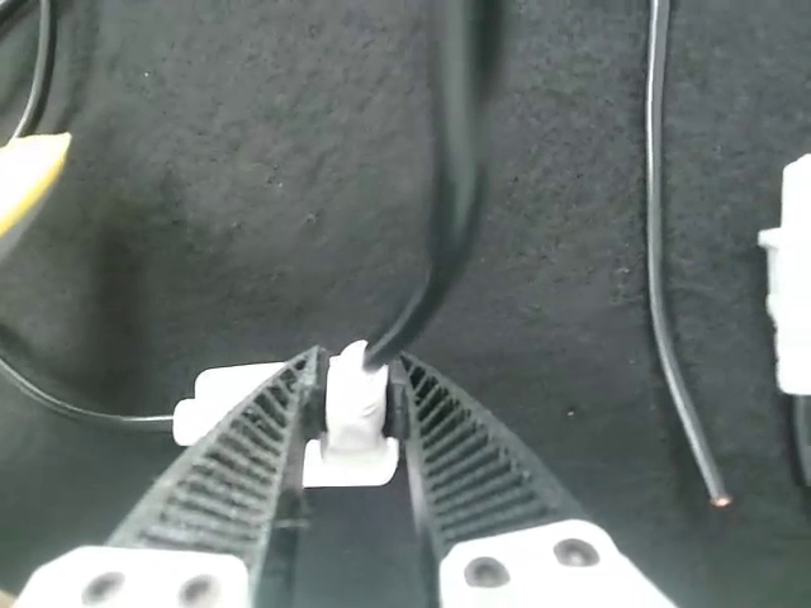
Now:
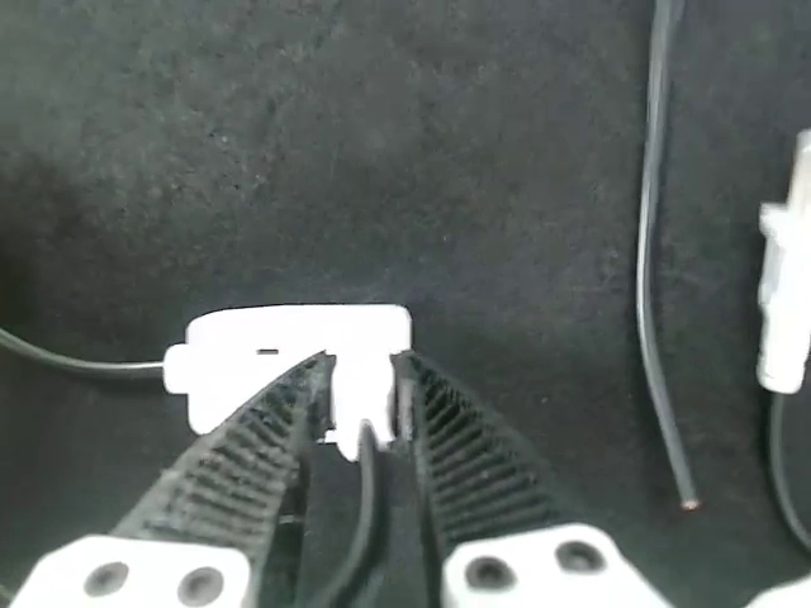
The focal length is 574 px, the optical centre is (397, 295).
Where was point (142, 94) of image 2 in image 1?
[215, 152]
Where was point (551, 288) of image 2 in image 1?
[570, 304]
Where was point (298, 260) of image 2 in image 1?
[339, 285]
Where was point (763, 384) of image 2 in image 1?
[782, 389]
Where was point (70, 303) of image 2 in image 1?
[138, 330]
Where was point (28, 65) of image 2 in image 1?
[125, 133]
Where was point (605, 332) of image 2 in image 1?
[624, 345]
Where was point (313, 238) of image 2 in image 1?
[353, 266]
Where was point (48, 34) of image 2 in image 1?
[143, 109]
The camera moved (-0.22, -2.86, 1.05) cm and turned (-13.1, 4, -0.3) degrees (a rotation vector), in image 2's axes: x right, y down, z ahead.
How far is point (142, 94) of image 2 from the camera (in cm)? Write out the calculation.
Same point in image 1: (215, 152)
Lens distortion: small
With the camera's turn undone = (215, 152) rotated by (13.1, -4, 0.3) degrees = (152, -6)
Shift in y = -6 - 94 = -100 px
Pixels from centre = -6 - 295 = -301 px
Depth = (focal length * move down - pixels from centre * move ahead) / shift = (574 * (-2.86) - (-301) * 1.05) / (-100) = (-1641.64 - (-316.05)) / (-100) = -1325.59 / (-100) = 13.3 cm
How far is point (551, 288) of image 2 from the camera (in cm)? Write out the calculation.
Same point in image 1: (570, 304)
Lens distortion: small
With the camera's turn undone = (570, 304) rotated by (13.1, -4, 0.3) degrees = (531, 173)
Shift in y = 173 - 288 = -115 px
Pixels from centre = 173 - 295 = -122 px
Depth = (focal length * move down - pixels from centre * move ahead) / shift = (574 * (-2.86) - (-122) * 1.05) / (-115) = (-1641.64 - (-128.1)) / (-115) = -1513.54 / (-115) = 13.2 cm
